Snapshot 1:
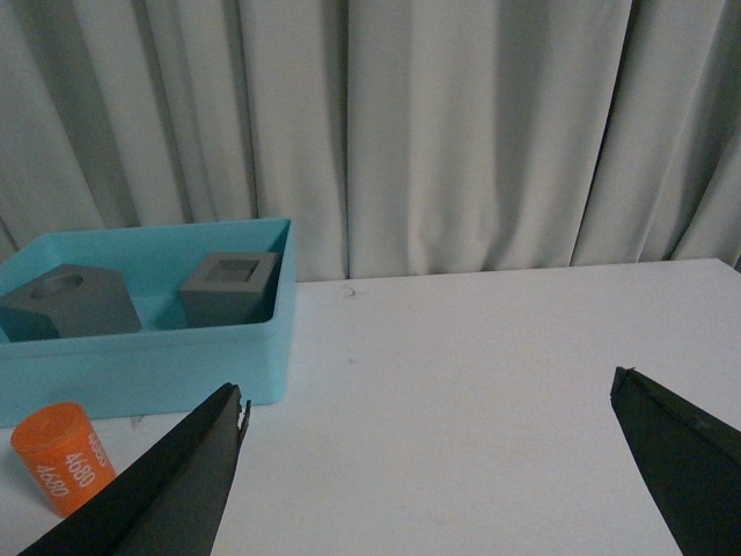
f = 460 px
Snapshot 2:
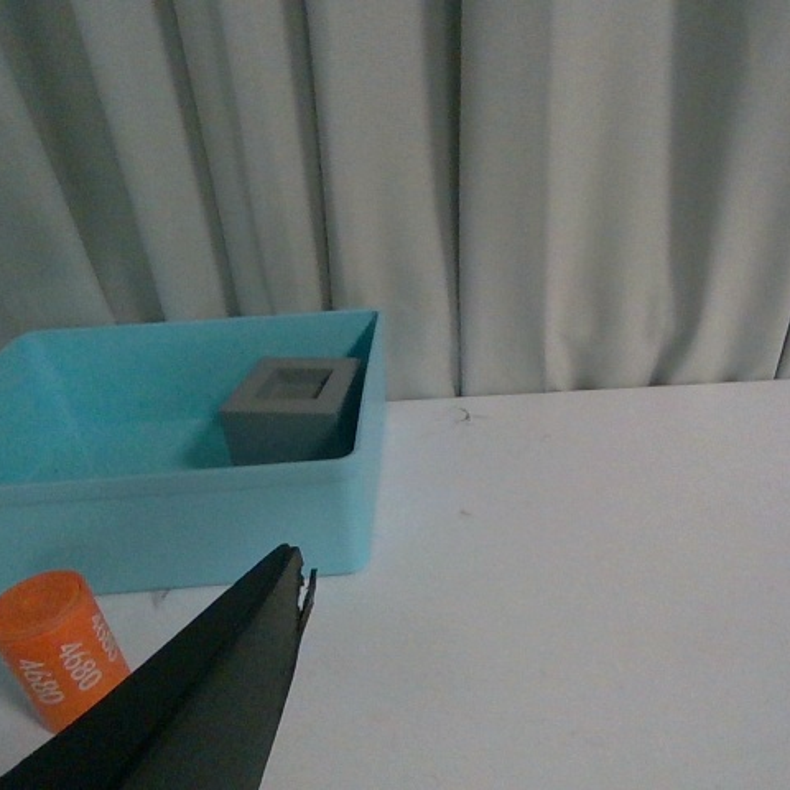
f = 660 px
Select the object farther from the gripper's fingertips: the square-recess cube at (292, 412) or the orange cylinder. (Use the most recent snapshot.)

square-recess cube

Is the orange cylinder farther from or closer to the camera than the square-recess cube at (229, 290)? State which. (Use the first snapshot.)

closer

